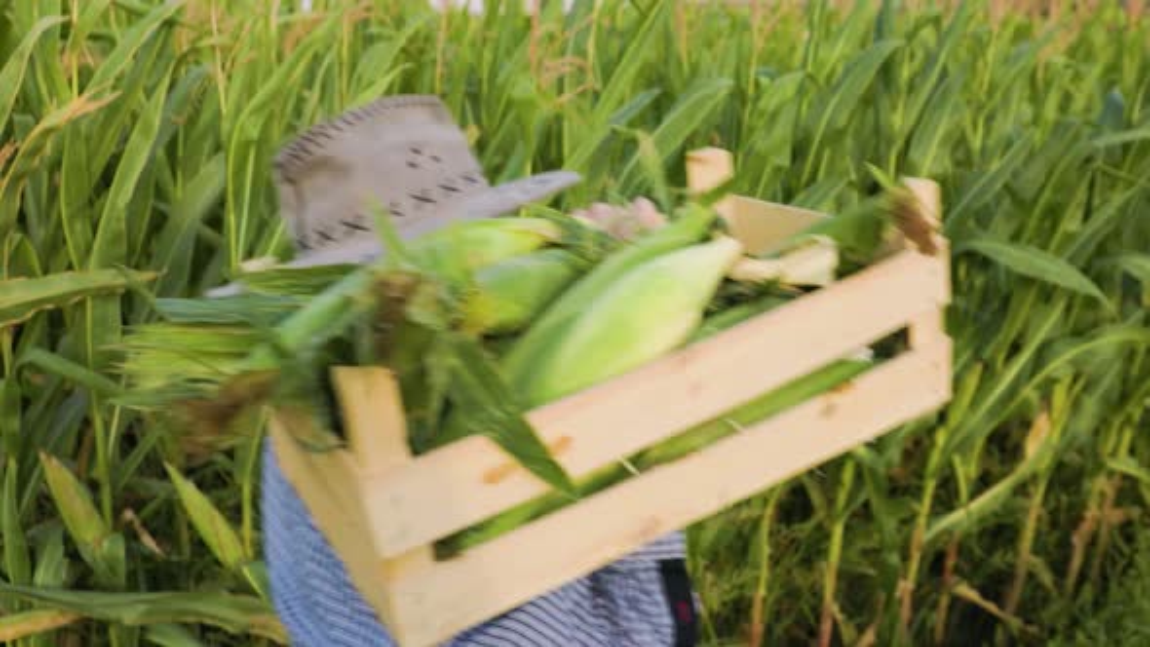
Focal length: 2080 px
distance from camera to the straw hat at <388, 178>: 1.84 m
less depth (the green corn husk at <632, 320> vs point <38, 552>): the green corn husk at <632, 320>
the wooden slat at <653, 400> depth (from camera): 1.56 m
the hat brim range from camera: 1.79 m
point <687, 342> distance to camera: 1.61 m
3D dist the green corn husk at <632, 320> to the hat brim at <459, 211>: 0.28 m
